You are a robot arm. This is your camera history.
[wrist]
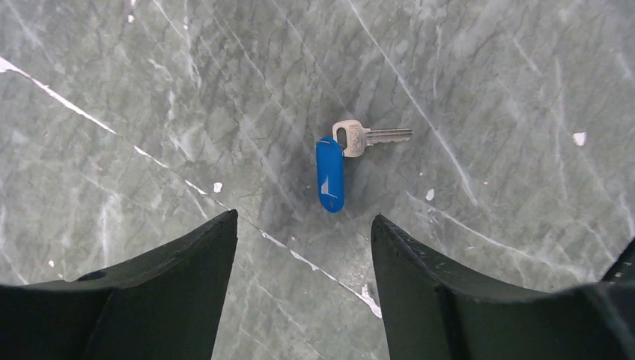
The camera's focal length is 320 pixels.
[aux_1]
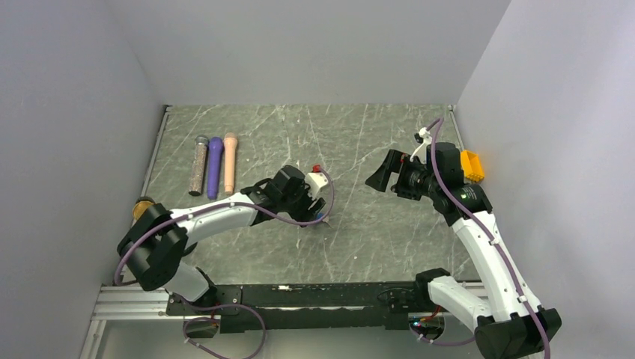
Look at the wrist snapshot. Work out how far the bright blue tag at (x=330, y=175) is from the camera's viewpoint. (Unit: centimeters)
Maybe 20.0 centimeters.
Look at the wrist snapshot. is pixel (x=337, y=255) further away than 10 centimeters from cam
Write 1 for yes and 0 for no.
1
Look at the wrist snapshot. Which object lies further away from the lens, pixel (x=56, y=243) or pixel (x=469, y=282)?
My answer is pixel (x=56, y=243).
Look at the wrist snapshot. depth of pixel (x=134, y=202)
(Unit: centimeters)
21.7 centimeters from the camera.
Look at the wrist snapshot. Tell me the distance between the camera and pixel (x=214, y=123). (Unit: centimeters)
Around 21.3 centimeters.
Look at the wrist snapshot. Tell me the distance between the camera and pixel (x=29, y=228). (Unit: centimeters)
Depth: 21.9 centimeters.
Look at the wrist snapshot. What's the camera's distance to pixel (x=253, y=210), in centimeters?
That's 21.8 centimeters.
